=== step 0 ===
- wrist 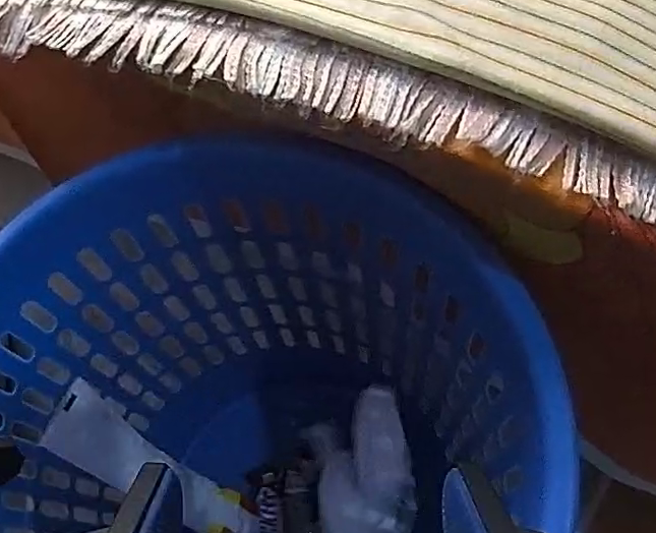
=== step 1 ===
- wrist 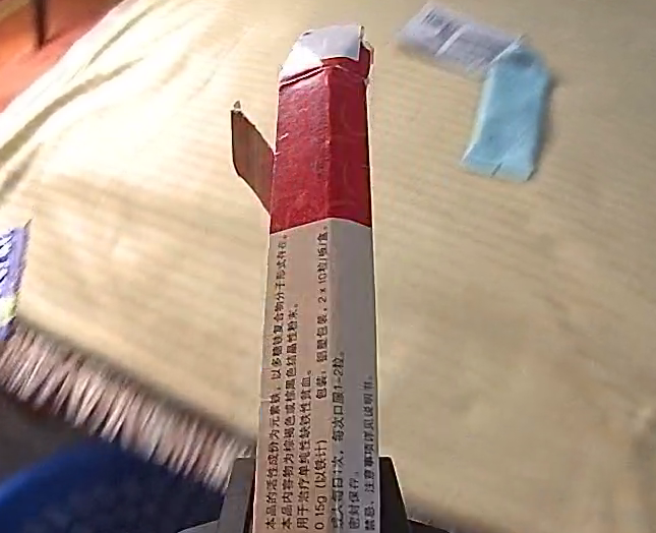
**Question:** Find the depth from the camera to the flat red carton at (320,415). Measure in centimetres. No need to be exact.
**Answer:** 9

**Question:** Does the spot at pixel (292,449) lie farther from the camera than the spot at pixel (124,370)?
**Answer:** no

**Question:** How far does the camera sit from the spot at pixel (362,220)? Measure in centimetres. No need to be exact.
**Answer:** 10

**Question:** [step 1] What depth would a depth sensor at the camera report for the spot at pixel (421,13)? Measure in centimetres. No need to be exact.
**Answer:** 43

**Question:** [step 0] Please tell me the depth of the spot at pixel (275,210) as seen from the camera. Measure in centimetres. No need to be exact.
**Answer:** 27

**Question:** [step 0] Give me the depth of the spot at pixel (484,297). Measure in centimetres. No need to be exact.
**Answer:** 21

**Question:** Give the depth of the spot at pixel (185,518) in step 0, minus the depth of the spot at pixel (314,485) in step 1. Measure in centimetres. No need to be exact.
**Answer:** 28

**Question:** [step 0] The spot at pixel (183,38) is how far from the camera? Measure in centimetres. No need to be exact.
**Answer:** 20

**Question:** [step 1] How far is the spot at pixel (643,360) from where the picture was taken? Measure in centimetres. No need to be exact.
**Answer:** 25

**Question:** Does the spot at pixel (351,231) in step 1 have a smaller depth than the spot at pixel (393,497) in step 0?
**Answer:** yes

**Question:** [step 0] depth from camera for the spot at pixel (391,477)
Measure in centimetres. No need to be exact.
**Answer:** 36

